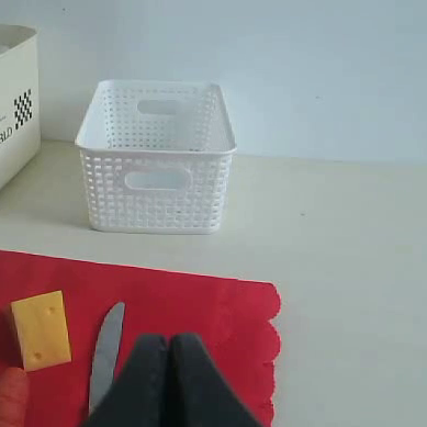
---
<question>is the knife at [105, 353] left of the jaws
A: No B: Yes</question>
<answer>B</answer>
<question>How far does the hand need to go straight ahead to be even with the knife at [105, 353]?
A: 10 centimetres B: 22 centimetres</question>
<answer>B</answer>
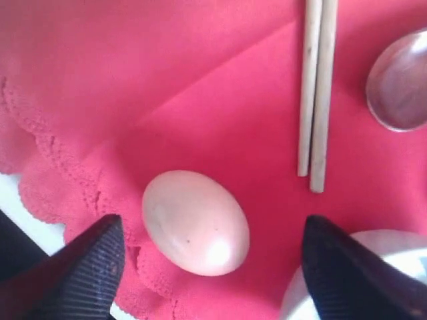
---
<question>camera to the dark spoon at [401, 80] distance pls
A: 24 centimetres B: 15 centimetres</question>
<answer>B</answer>
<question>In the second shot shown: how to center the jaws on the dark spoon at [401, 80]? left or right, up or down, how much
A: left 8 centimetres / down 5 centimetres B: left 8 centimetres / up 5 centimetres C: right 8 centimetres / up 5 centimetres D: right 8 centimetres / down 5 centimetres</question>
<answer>C</answer>
